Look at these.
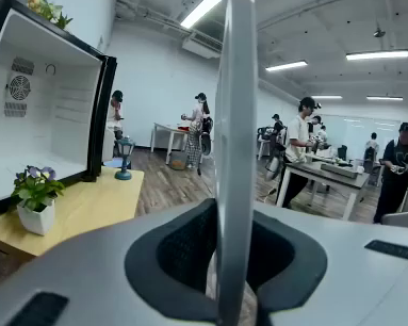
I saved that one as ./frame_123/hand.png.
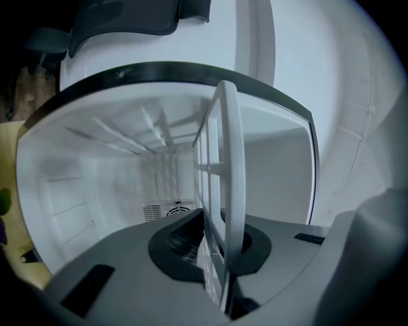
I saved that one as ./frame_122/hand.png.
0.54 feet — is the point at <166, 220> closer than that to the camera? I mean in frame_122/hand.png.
Yes
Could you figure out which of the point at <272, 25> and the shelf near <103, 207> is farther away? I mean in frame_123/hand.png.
The point at <272, 25> is the more distant one.
